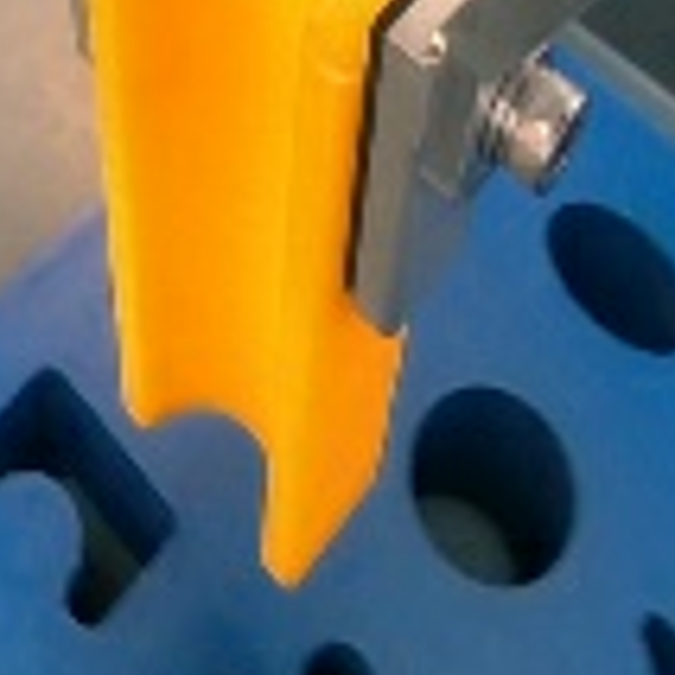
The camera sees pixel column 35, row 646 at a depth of 224mm.
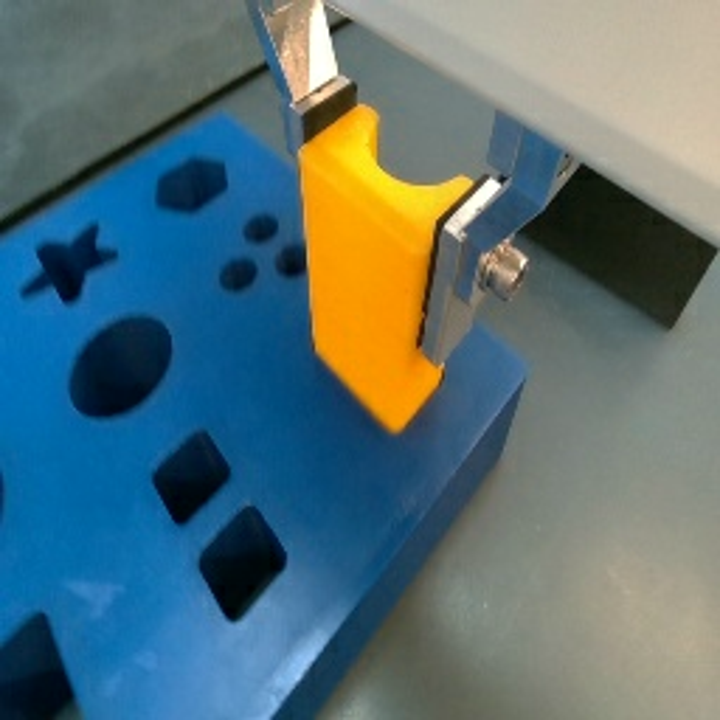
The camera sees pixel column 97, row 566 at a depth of 142mm.
